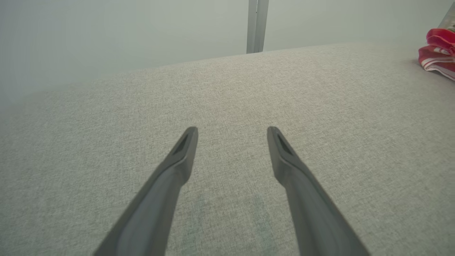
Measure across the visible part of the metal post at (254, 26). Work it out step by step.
Actual size ≈ 6.9 cm
Edges: (247, 26), (265, 27)
Size in pixels = √((265 − 247)² + (27 − 26)²) = 18 px
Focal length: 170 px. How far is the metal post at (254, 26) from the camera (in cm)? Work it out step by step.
Distance = focal length × actual size ÷ size in pixels = 170 × 6.9 ÷ 18 = 65.2 cm
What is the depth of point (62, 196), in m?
0.14
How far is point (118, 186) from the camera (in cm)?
15.0
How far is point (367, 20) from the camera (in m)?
0.73
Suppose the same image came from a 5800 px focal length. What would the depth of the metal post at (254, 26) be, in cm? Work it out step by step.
Distance = focal length × actual size ÷ size in pixels = 5800 × 6.9 ÷ 18 = 2223.3 cm
